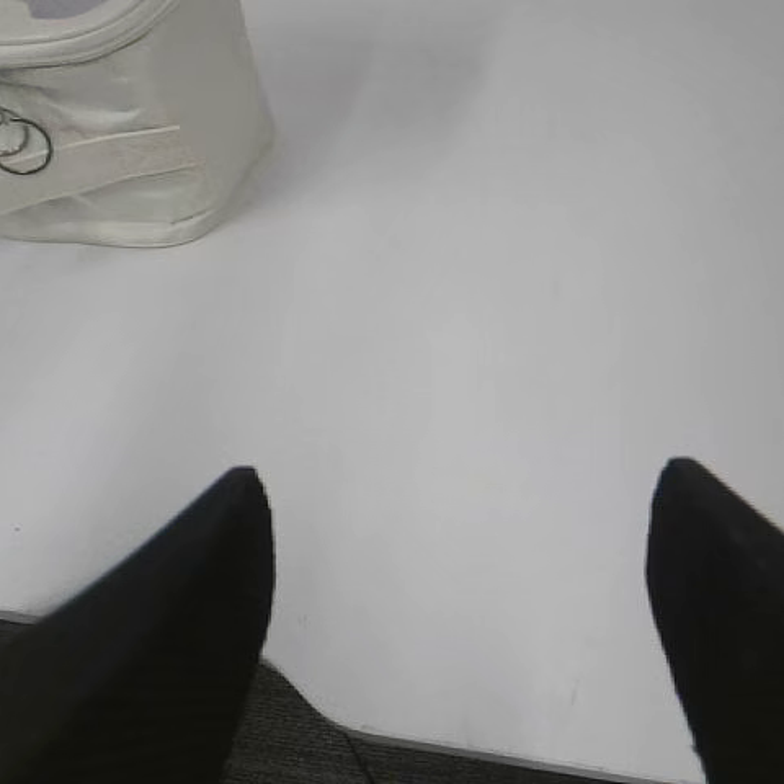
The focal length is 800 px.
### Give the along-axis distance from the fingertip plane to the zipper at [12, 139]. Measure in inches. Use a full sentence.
The gripper's remaining advance to be level with the zipper at [12, 139] is 10.6 inches.

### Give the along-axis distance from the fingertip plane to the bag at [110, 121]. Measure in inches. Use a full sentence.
The gripper's remaining advance to be level with the bag at [110, 121] is 10.7 inches.

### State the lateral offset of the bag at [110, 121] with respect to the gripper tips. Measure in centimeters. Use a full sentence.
The arm's lateral step to align the jaws with the bag at [110, 121] is 15.0 centimeters left.

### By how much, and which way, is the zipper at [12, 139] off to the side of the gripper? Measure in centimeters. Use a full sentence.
The lateral move that lines the hand up with the zipper at [12, 139] is 19.3 centimeters left.

